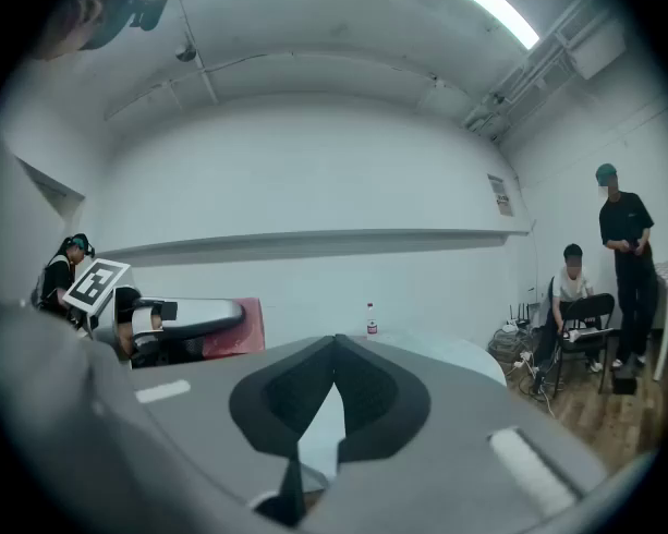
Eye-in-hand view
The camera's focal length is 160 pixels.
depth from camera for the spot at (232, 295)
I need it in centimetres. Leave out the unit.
114.2
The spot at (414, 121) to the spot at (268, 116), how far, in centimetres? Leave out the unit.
164.7
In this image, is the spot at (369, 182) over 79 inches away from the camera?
no
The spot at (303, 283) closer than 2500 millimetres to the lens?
yes
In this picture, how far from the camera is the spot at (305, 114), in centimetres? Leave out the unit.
123.1
